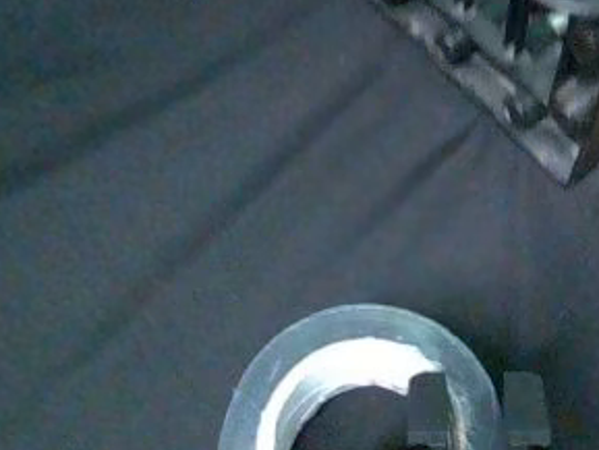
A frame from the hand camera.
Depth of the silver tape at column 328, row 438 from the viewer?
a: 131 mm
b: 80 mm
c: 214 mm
c

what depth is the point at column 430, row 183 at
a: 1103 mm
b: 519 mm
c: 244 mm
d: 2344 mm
c

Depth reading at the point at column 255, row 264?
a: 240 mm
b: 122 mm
a

